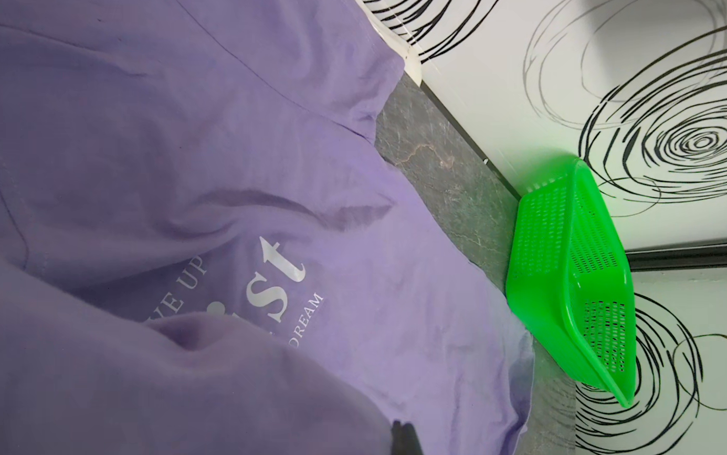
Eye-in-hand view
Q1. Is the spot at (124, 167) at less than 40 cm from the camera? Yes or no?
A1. yes

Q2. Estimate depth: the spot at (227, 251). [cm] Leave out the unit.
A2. 23.6

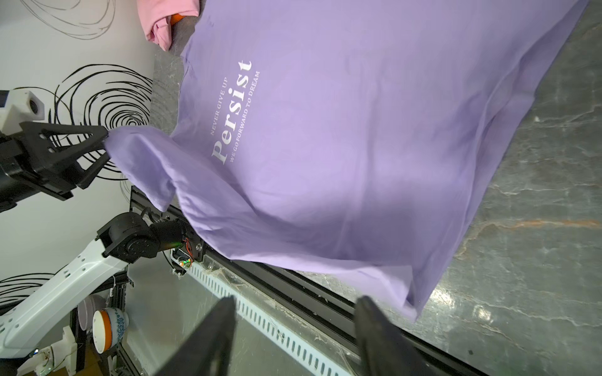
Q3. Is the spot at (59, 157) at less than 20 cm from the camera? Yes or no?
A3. no

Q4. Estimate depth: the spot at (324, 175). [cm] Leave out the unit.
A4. 31.2

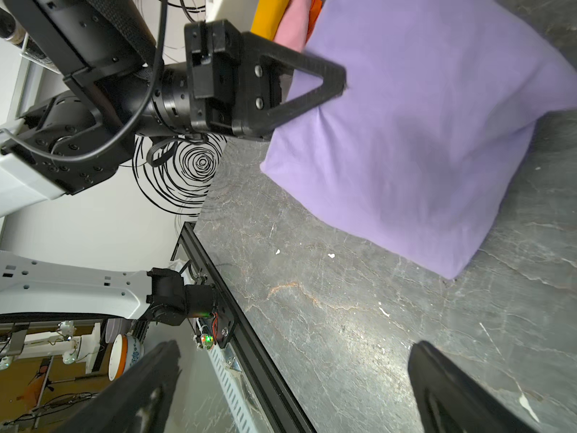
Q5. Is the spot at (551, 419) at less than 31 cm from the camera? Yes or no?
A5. yes

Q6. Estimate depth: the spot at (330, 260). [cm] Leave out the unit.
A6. 34.8

